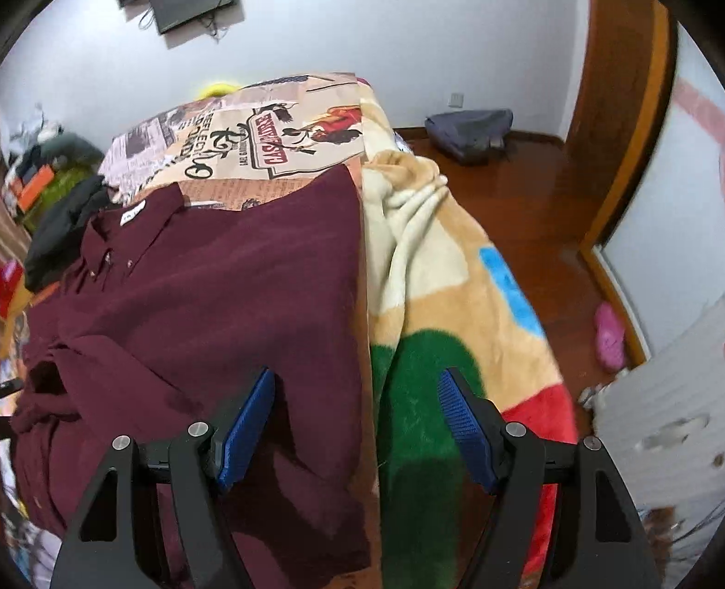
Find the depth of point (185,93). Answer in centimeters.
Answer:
Looks like 98.8 cm.
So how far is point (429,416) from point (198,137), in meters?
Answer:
0.697 m or so.
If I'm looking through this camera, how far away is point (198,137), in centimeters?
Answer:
Approximately 50.5 cm.
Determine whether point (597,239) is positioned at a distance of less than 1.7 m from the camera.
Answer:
Yes.
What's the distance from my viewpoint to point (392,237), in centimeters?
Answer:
It's about 24.2 cm away.
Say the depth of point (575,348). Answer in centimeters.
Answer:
The depth is 71.5 cm.
